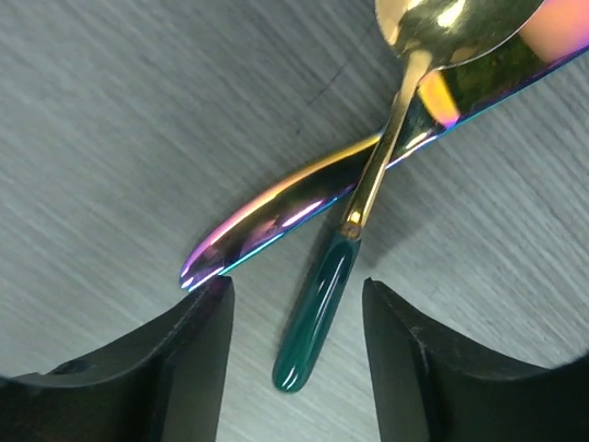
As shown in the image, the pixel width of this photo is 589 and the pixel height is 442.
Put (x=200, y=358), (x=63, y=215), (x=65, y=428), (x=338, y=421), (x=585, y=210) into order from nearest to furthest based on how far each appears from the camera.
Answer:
(x=65, y=428) → (x=200, y=358) → (x=585, y=210) → (x=63, y=215) → (x=338, y=421)

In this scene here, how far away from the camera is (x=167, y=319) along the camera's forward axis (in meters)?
0.105

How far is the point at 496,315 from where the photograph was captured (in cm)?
16.1

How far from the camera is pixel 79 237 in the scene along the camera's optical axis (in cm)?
16.7

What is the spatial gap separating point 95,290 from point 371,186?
0.404ft

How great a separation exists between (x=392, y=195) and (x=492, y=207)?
0.034 metres

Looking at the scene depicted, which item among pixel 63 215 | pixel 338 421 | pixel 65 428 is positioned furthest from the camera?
pixel 338 421

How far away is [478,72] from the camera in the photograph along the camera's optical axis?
117 mm

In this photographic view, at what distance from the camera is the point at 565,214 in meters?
0.138

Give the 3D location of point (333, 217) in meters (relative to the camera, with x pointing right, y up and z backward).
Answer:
(0.014, 0.001, -0.149)

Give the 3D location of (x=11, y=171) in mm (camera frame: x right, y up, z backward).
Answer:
(-102, 18, -156)

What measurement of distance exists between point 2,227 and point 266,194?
0.108m

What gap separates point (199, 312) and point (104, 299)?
3.63 inches

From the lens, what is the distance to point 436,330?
9.3 cm

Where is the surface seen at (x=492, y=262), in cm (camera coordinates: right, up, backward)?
(7.1, -1.5, -15.0)

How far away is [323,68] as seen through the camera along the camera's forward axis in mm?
126

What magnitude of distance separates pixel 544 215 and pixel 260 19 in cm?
10.9

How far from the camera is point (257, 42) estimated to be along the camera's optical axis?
0.409 ft

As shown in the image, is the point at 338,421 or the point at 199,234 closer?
the point at 199,234

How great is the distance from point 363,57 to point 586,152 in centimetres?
7.4

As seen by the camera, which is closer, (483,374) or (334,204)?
(483,374)

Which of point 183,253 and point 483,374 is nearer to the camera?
point 483,374

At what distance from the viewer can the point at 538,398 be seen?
0.140 ft
